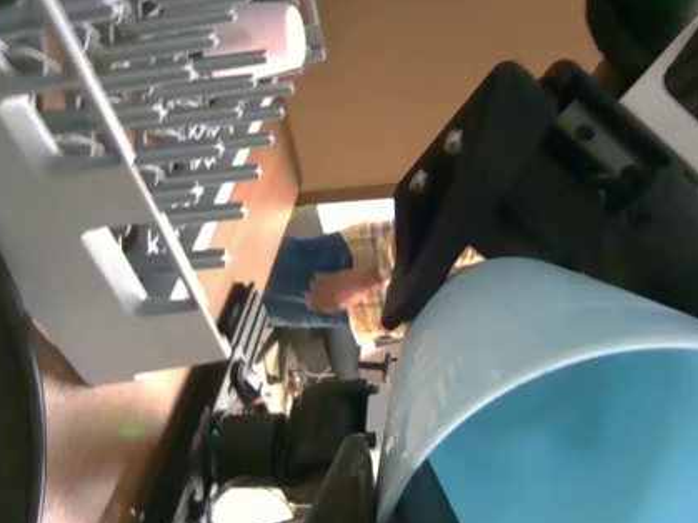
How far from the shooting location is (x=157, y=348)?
336 millimetres

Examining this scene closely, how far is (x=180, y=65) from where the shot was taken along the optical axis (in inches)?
13.11

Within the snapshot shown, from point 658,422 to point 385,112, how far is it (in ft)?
2.422

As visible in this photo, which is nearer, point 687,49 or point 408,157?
point 687,49

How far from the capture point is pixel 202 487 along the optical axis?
45.0 centimetres

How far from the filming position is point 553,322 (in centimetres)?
8.4

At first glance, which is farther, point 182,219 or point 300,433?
point 300,433

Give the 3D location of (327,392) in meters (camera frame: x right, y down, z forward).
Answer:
(-0.017, 0.109, 0.450)

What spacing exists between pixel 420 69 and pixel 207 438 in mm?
559

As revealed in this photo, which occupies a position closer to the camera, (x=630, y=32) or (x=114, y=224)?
(x=630, y=32)

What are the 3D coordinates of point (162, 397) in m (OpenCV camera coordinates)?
(-0.152, 0.111, 0.451)

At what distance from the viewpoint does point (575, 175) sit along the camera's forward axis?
0.166m

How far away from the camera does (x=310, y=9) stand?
65.4 cm

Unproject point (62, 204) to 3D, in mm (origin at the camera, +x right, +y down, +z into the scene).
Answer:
(-136, -27, 267)

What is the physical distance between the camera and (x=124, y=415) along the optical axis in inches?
15.77

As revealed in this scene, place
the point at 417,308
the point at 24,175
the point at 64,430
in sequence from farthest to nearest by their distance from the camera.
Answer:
the point at 64,430 → the point at 24,175 → the point at 417,308

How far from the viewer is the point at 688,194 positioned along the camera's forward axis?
151mm

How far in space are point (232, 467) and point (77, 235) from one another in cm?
26.3

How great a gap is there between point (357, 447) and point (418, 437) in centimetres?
1.5

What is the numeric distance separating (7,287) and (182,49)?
0.194 m

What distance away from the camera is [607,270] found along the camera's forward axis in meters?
0.161

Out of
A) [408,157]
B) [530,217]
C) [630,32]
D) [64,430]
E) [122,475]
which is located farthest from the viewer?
[408,157]

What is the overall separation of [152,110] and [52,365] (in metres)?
0.167
